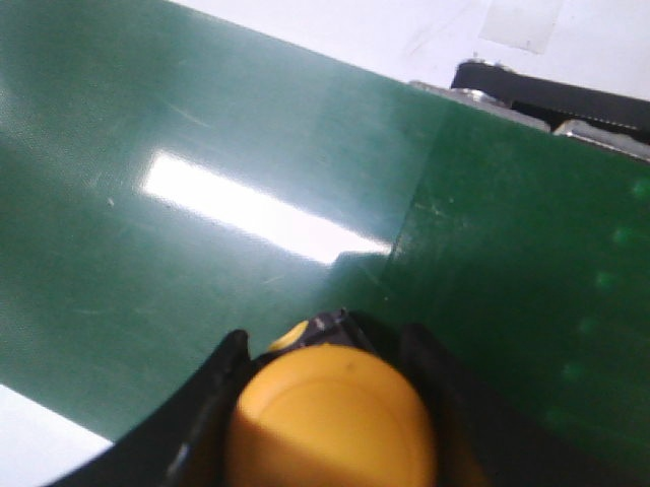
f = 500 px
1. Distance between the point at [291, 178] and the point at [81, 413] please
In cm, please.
10.7 centimeters
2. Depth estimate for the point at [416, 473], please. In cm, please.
8.1 centimeters
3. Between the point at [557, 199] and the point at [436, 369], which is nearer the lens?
the point at [436, 369]
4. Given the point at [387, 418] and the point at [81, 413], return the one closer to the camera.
the point at [387, 418]
